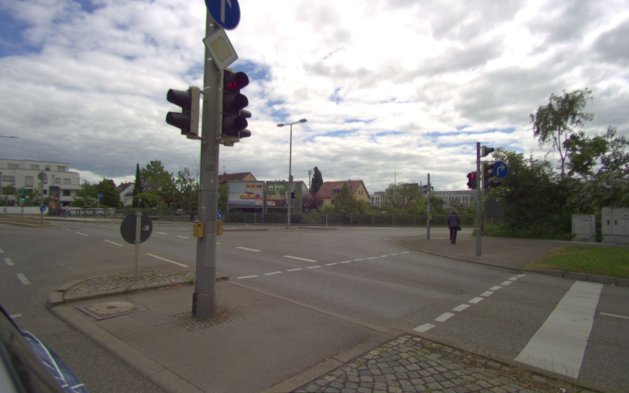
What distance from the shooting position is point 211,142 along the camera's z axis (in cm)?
423

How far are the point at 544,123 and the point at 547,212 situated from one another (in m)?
4.07

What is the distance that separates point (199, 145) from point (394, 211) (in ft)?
115

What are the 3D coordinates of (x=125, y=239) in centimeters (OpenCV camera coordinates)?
(-759, 177, 1350)

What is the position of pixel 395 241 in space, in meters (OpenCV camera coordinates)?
(3.88, 2.02, 14.78)

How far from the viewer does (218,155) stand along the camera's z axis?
4.20 metres

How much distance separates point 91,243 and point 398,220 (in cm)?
3024

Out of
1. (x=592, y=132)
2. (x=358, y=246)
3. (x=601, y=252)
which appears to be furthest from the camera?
(x=592, y=132)

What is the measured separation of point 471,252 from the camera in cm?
1067

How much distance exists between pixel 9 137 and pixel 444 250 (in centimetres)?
4241

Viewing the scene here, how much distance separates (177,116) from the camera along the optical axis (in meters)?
3.97

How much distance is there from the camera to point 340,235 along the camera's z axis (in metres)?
17.5

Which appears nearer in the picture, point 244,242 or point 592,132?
point 244,242

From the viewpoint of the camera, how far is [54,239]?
13524mm

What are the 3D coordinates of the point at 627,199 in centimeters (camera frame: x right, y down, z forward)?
(1270, 15, 1306)

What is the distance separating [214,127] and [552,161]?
1591 centimetres

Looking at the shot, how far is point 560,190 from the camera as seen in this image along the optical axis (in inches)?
595

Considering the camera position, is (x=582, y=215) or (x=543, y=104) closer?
(x=582, y=215)

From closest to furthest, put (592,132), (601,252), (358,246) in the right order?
(601,252) → (358,246) → (592,132)

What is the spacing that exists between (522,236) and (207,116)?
14.4 metres

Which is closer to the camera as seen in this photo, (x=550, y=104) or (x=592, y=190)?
(x=592, y=190)

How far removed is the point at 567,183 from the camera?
14864 millimetres

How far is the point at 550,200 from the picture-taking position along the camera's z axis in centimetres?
1515
